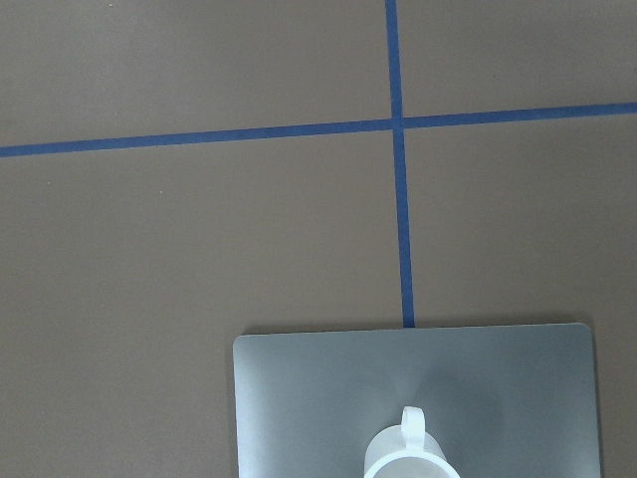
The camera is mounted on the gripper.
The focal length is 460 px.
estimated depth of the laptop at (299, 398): 40.2 cm.
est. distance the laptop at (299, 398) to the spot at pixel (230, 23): 34.6 cm.
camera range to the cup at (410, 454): 33.0 cm.
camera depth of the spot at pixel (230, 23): 42.9 cm.
